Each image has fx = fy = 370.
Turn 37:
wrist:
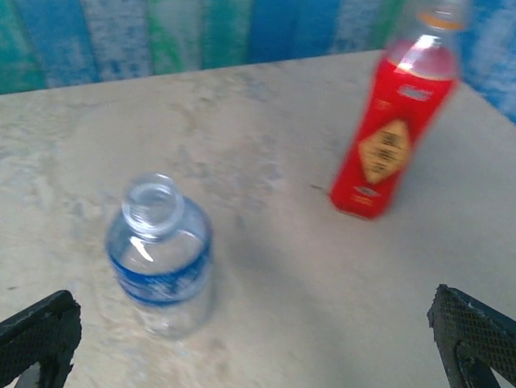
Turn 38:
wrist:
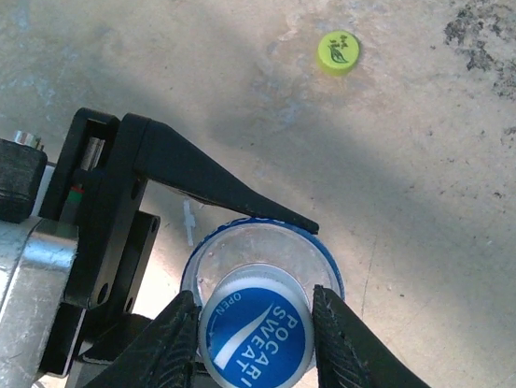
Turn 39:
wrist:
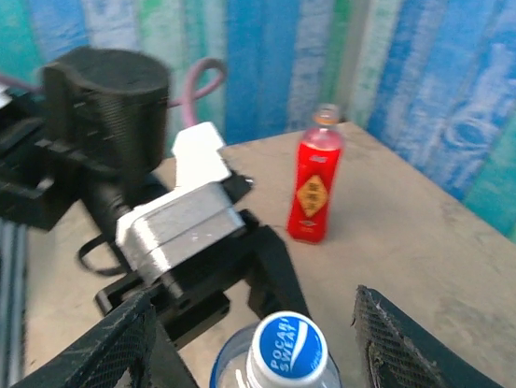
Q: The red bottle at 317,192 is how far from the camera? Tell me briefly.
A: Roughly 19.8 in.
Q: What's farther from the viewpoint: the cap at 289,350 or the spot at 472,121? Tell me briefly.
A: The spot at 472,121, by depth.
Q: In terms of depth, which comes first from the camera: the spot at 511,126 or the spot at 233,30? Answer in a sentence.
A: The spot at 511,126 sits closer.
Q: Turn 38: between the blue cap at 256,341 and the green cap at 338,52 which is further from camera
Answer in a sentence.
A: The green cap, it's more distant.
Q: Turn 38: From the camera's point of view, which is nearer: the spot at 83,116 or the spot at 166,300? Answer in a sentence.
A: The spot at 83,116 is closer to the camera.
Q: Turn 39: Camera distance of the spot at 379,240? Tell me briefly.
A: Estimated at 23.1 in.
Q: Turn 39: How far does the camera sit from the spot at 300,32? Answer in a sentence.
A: The spot at 300,32 sits about 30.0 in away.
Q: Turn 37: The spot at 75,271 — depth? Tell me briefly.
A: About 12.7 in.
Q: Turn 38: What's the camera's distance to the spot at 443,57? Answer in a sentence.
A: I'd estimate 10.5 in.
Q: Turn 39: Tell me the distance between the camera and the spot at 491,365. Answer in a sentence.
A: It's 17.2 in away.
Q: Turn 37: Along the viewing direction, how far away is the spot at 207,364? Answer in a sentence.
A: The depth is 11.3 in.
